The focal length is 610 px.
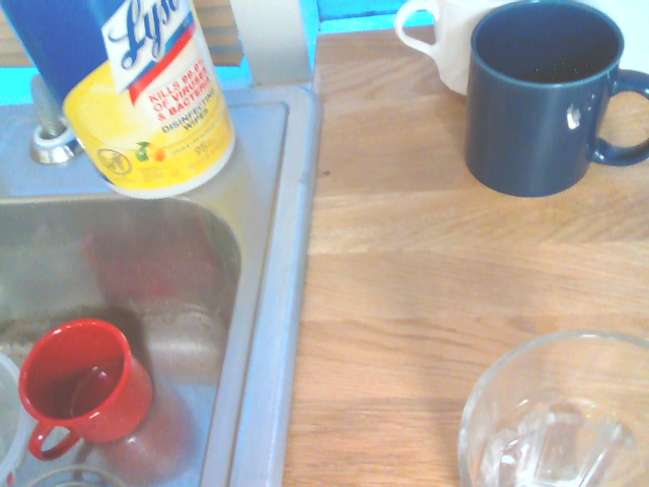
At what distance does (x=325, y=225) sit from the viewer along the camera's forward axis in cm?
40.8

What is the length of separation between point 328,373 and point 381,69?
0.263 metres

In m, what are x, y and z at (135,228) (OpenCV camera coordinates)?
(-0.141, -0.008, 0.457)

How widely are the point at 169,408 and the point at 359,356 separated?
230 mm

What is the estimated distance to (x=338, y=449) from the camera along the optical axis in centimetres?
32.2

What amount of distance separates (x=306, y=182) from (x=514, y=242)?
141mm

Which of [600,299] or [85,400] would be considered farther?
[85,400]

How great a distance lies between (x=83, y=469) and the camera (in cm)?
48.8

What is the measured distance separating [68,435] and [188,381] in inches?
3.88

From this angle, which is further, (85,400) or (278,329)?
(85,400)

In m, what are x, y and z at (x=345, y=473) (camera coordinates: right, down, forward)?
(0.010, 0.120, 0.316)

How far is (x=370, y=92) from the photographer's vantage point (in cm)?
48.1

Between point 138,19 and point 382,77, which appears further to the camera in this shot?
point 382,77

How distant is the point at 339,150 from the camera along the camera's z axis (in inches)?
17.64

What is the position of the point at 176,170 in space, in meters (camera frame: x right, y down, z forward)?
(-0.100, -0.046, 0.413)

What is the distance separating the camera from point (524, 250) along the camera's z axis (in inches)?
14.91

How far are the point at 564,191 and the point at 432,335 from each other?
136 mm

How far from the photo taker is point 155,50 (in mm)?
354

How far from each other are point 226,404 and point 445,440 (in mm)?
116

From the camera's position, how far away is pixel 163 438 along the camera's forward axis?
497mm

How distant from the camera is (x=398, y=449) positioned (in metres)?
0.318
